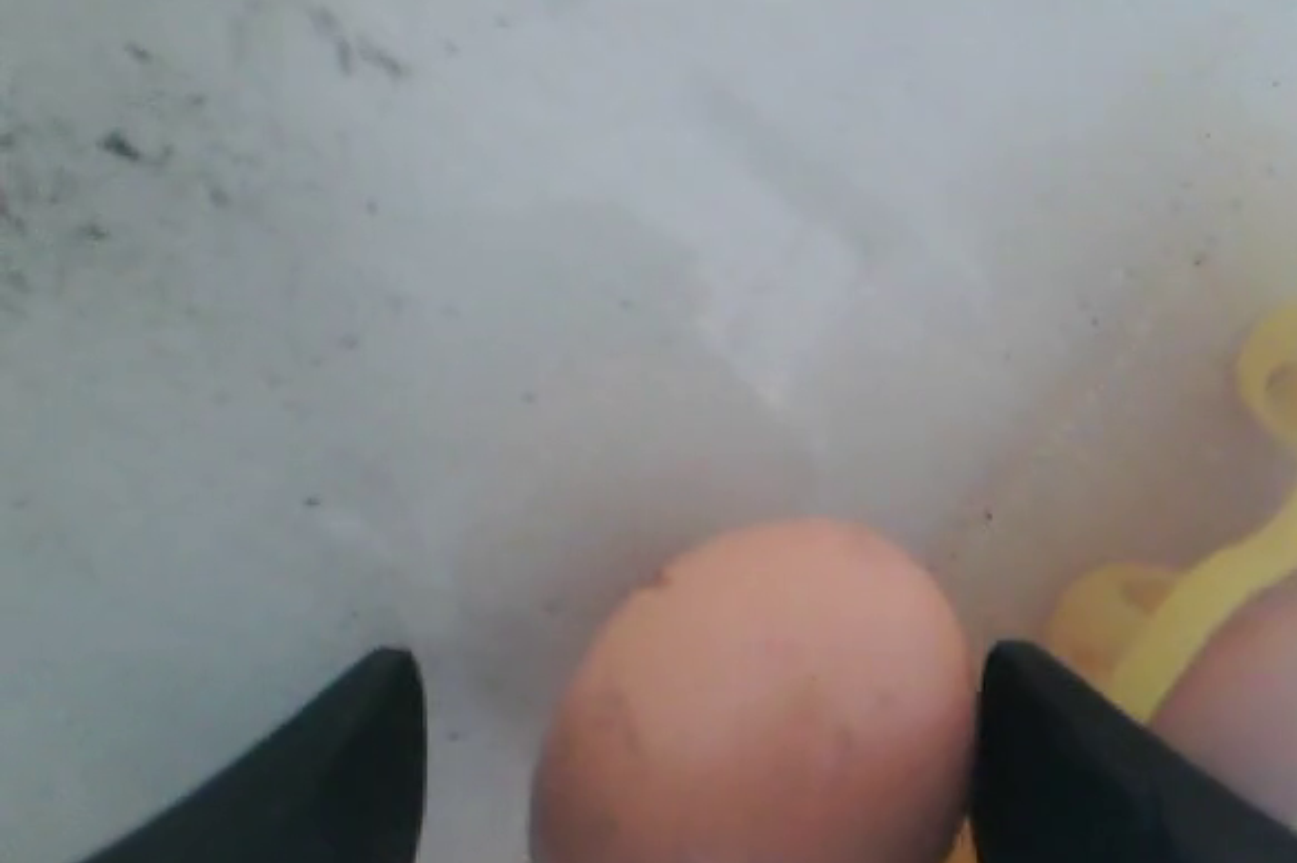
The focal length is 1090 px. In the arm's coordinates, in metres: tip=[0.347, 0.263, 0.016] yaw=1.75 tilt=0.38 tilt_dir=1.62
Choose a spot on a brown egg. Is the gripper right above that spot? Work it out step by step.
Brown egg: at (748, 806)
Where the gripper would land: (704, 722)
Error right in the picture ≈ -0.004 m
Error up in the picture ≈ 0.008 m (as if seen from straight overhead; perspective puts the point's pixel below the landing spot)
Picture right, in the arm's axes = (cos(yaw), sin(yaw)) = (cos(1.75), sin(1.75)) = (-0.178, 0.984)
Picture up, in the arm's axes = (-sin(yaw), cos(yaw)) = (-0.984, -0.178)
Move = error right · picture right + error up · picture up = -0.004 · (-0.178, 0.984) + 0.008 · (-0.984, -0.178) = (-0.007, -0.005) m
Target = tip + move = (0.347, 0.263) + (-0.007, -0.005) = (0.340, 0.258) m
Distance to move = √((-0.007)² + (-0.005)²) = 0.009 m
Lined up (within 0.02 m)? 0.009 < 0.02, so yes
